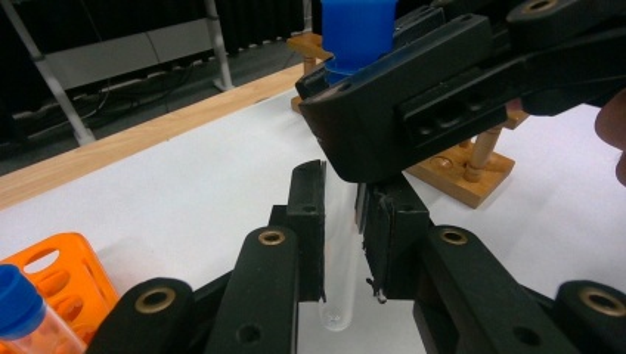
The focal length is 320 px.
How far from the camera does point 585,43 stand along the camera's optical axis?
70mm

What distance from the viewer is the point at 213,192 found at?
0.290 meters

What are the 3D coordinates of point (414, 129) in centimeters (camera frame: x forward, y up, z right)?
(6.6, 1.0, 2.1)

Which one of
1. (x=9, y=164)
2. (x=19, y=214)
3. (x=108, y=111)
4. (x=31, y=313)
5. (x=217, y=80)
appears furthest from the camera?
(x=217, y=80)

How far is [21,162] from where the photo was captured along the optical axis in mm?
1390

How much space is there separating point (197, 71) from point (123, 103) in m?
0.508

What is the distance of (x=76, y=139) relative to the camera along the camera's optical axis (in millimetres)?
1515

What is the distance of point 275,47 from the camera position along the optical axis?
2.351m

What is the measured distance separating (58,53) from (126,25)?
450 millimetres

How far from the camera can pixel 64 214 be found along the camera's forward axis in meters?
0.273

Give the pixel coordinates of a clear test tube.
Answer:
(340, 244)

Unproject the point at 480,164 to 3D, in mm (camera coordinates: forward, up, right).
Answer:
(260, 11, 136)

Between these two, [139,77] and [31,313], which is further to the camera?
[139,77]

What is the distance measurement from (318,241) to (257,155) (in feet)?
0.858

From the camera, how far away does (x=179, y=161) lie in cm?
32.7

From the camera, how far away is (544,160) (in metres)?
0.312

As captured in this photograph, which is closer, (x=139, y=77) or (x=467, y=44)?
(x=467, y=44)

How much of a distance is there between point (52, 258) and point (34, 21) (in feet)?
5.430
